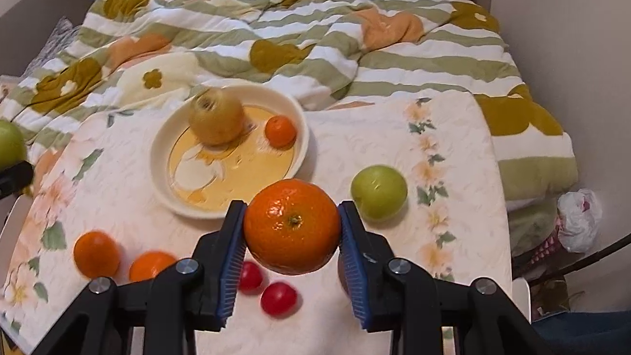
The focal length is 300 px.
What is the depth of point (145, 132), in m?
0.417
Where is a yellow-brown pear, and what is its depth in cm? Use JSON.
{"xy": [215, 122], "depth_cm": 33.5}
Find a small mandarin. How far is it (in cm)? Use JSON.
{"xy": [281, 130], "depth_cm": 33.9}
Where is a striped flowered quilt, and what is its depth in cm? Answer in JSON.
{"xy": [290, 37], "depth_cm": 88.3}
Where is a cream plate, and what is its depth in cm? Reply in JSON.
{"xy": [174, 186], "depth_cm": 33.6}
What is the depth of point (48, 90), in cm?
81.7
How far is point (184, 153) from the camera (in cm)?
37.0
